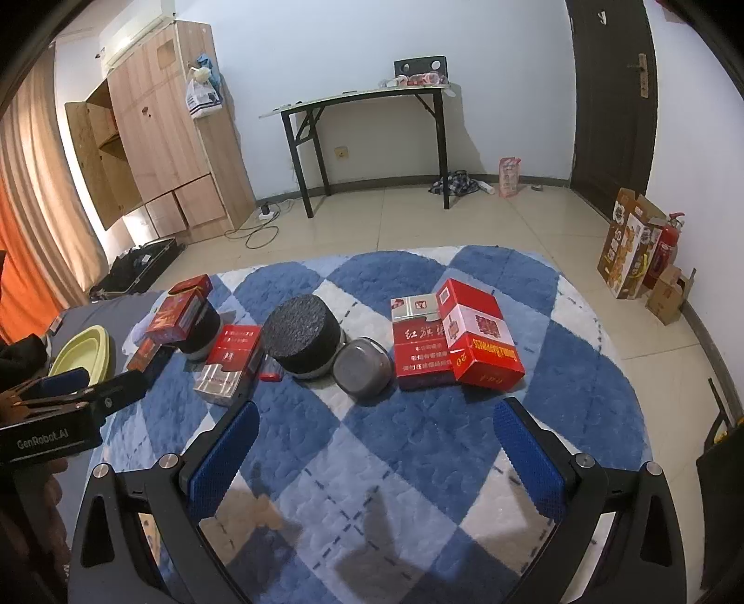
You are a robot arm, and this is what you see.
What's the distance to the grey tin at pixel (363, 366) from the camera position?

23.8 cm.

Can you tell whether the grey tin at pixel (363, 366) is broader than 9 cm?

No.

